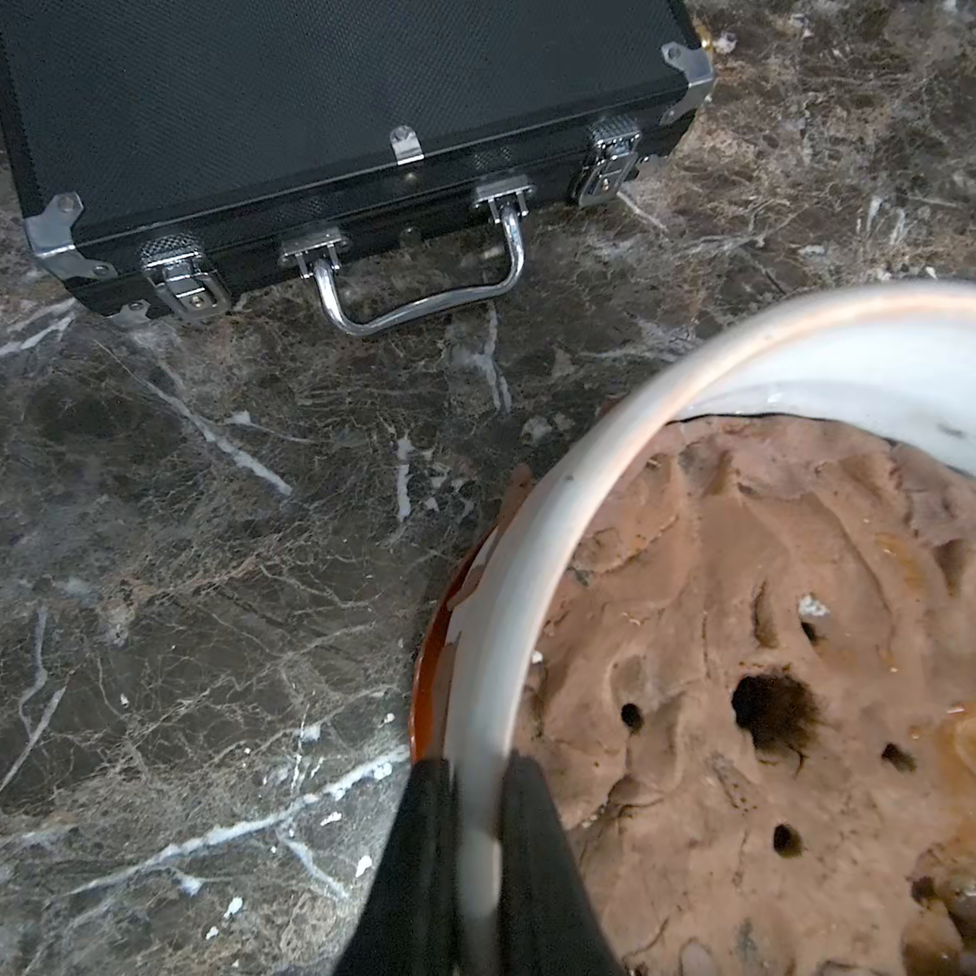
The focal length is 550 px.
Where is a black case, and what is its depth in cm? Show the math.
Location: (336, 93)
Endpoints: (10, 167), (640, 167)
Size in pixels = 640 - 10 = 630 px
Physical size ≈ 26.9 cm
Depth = focal length × physical size / size in pixels = 550 × 26.9 / 630 = 23.5 cm
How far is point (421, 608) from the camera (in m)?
0.255
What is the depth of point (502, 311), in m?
0.283
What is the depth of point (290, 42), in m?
0.230
